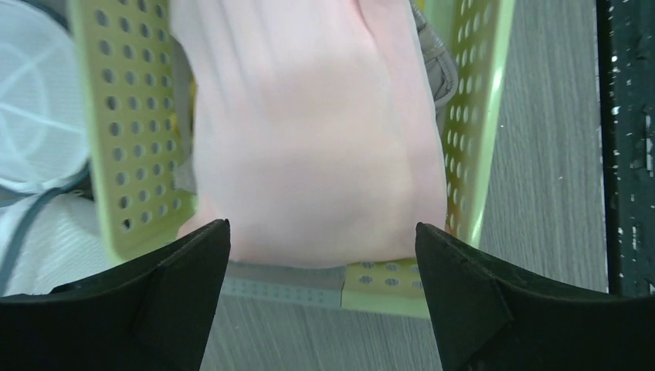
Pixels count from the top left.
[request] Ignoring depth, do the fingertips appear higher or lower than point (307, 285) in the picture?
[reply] higher
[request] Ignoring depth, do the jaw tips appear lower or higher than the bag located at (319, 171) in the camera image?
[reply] lower
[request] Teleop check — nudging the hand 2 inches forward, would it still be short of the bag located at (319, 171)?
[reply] no
